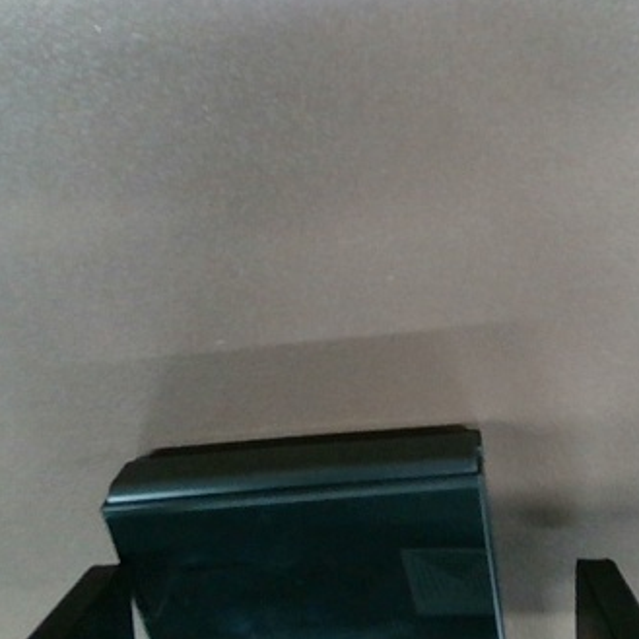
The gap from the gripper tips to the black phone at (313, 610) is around 2.5cm.
